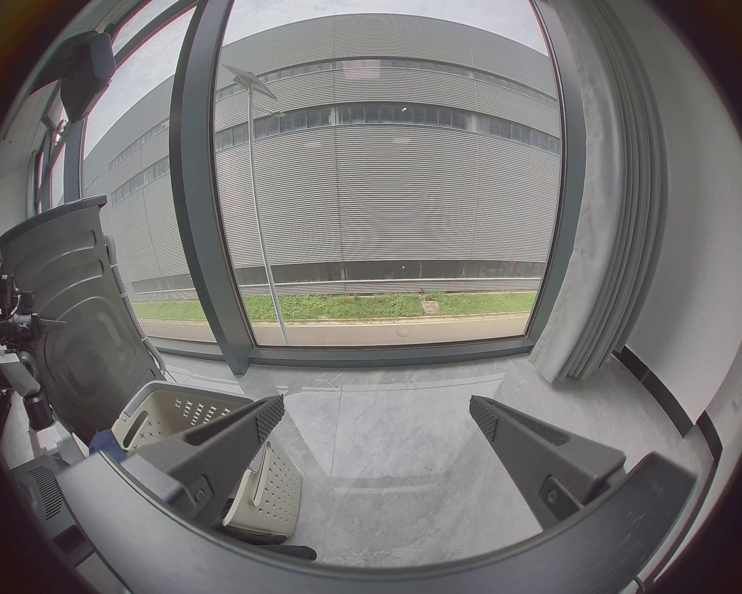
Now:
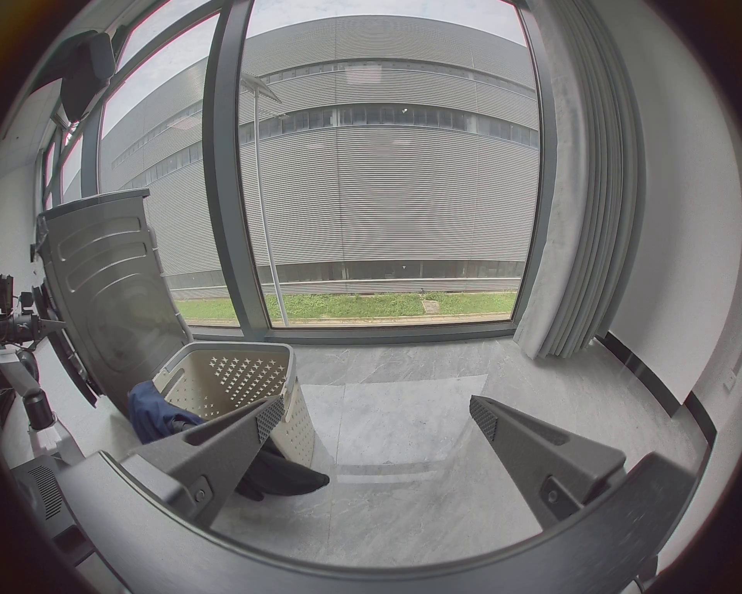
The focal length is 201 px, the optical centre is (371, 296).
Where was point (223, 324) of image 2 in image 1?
[203, 338]
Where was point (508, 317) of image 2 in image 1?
[520, 330]
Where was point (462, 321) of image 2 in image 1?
[472, 338]
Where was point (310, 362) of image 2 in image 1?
[298, 389]
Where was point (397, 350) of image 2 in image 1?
[399, 374]
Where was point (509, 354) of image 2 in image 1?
[524, 377]
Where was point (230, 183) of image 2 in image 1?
[201, 181]
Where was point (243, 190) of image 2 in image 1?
[217, 189]
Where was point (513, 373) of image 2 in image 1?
[529, 400]
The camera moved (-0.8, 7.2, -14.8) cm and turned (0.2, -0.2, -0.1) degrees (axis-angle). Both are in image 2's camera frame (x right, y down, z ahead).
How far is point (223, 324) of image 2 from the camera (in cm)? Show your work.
Match in image 1: (203, 338)
Lens distortion: too large to triangulate
Estimated depth ≈ 105.8 cm
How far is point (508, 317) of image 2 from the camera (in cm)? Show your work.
Match in image 1: (520, 330)
Lens distortion: too large to triangulate
Estimated depth ≈ 107.3 cm
